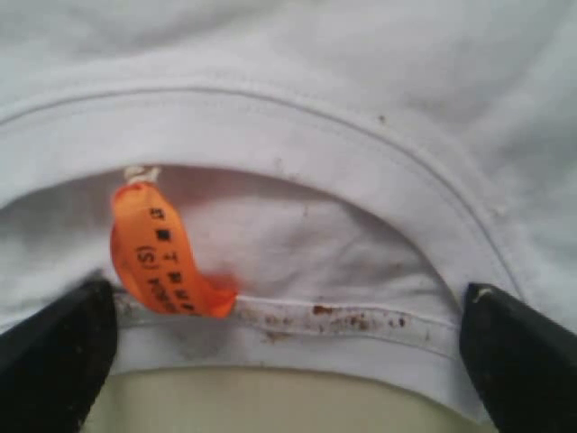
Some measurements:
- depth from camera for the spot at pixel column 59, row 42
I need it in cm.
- 10.5 cm
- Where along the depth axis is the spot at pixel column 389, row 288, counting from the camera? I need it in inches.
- 4.7 in
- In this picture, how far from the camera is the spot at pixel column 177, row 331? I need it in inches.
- 5.0 in
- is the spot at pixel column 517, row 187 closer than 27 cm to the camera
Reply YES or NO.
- YES
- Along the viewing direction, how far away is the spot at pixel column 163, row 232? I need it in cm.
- 9.3 cm
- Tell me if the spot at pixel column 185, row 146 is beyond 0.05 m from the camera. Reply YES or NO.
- YES
